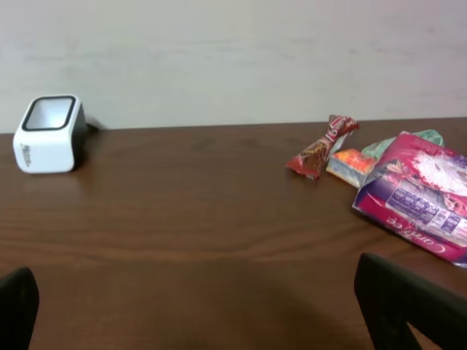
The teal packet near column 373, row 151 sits 44.0 centimeters from the gripper's fingertips.
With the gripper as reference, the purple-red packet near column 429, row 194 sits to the right.
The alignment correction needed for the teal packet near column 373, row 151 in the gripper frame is 25.9 centimeters to the right and 8.4 centimeters down.
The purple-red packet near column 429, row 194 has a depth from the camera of 29.8 centimeters.
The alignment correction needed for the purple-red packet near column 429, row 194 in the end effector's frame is 22.9 centimeters to the right and 7.1 centimeters down.
